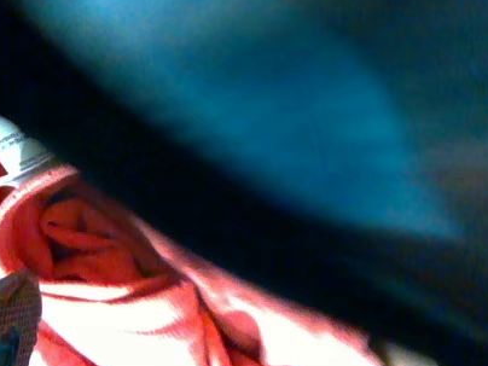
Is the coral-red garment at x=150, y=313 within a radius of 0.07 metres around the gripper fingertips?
yes

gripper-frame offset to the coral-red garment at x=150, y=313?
left: 0.028 metres, then down: 0.037 metres, then forward: 0.031 metres

